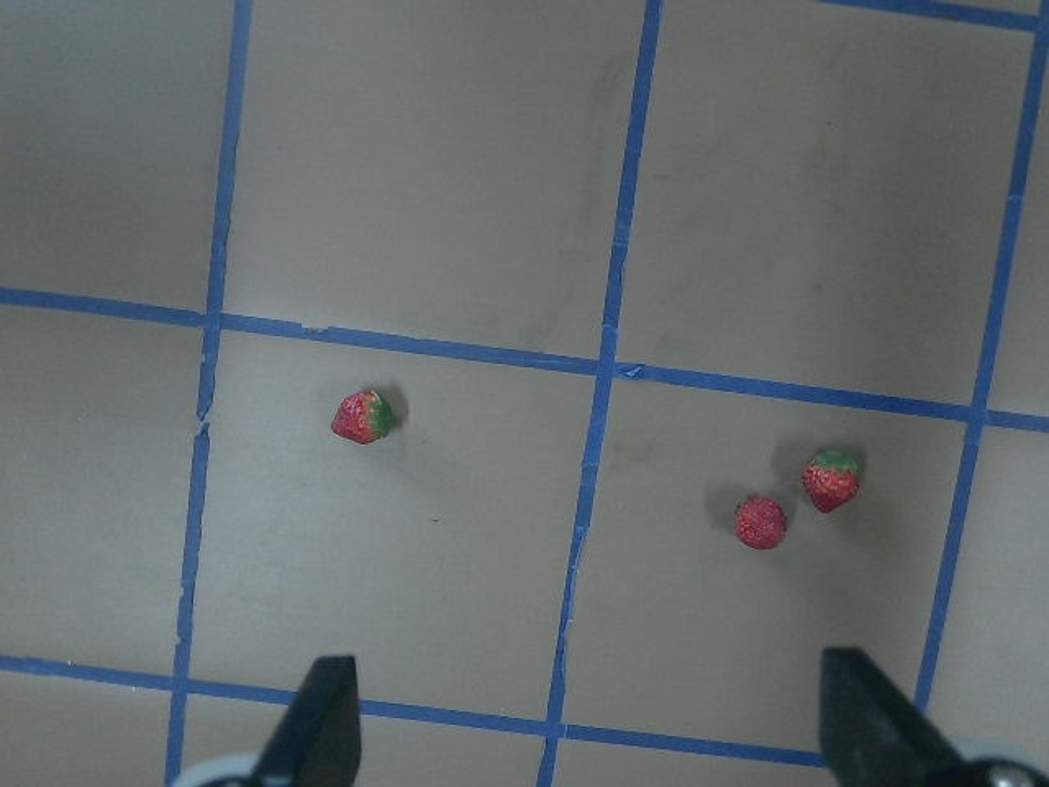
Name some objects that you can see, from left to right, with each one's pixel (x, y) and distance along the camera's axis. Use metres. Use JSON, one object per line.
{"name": "red strawberry", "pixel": [364, 417], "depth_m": 0.446}
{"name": "red strawberry", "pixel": [761, 523], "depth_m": 0.456}
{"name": "red strawberry", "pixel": [830, 479], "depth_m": 0.453}

